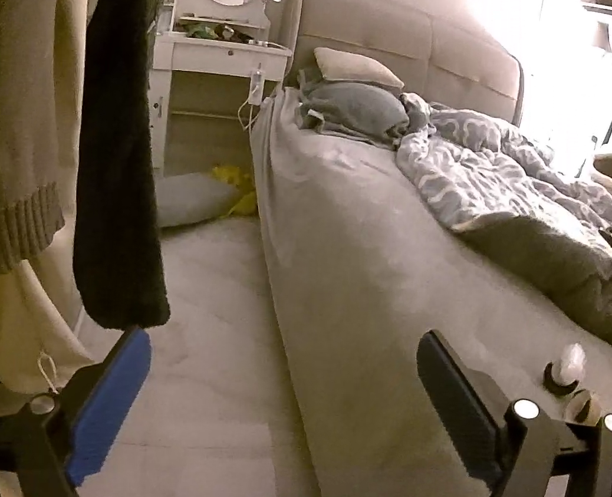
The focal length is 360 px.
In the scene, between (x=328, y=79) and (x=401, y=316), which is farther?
(x=328, y=79)

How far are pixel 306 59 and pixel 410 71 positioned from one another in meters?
0.546

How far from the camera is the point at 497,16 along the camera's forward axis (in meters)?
1.709

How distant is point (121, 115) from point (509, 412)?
0.422 m

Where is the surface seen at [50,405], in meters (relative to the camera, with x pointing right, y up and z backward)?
(-0.060, -0.039, -0.065)

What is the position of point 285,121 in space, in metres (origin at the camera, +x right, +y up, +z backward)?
(-0.069, 0.451, -1.232)

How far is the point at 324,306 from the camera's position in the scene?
0.637m

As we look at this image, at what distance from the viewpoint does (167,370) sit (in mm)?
756

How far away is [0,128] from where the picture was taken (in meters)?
0.145

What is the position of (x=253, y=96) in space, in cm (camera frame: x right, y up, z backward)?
(-21.0, 62.7, -139.5)

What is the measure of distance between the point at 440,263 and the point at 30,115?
1.804ft

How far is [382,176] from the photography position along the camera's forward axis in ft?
2.765

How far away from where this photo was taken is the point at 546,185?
1189mm

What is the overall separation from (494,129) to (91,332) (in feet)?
5.626

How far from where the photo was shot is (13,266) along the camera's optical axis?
178 mm

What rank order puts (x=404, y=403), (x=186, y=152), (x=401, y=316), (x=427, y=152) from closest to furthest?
1. (x=404, y=403)
2. (x=401, y=316)
3. (x=427, y=152)
4. (x=186, y=152)

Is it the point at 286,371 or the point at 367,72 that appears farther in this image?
the point at 367,72

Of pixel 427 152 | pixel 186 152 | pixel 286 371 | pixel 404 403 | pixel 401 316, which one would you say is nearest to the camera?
pixel 404 403

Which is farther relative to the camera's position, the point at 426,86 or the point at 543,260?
the point at 426,86

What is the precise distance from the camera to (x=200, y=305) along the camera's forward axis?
3.163ft

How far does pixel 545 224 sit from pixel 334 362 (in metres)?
0.422

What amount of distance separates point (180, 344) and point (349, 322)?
0.490 m

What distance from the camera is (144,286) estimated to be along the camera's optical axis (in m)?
0.470
